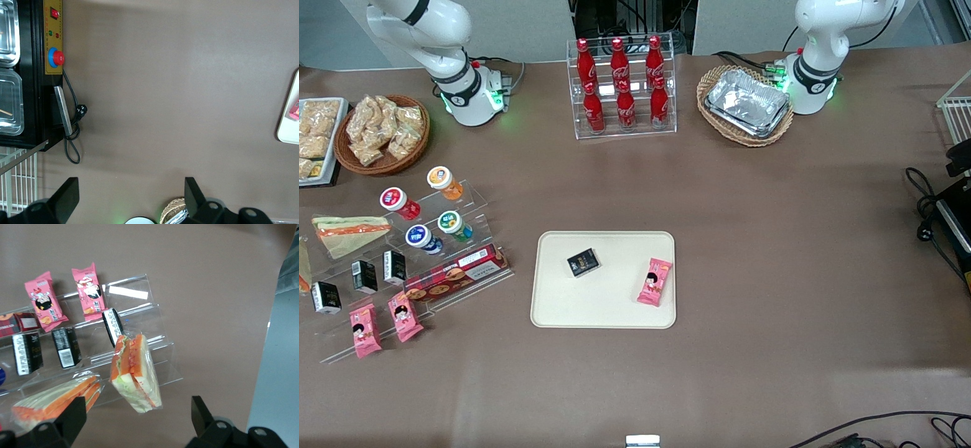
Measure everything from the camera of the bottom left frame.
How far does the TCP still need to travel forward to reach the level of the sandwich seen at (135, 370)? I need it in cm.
7.9 centimetres or so.
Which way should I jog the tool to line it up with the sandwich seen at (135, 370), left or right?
Going by the photo, left.
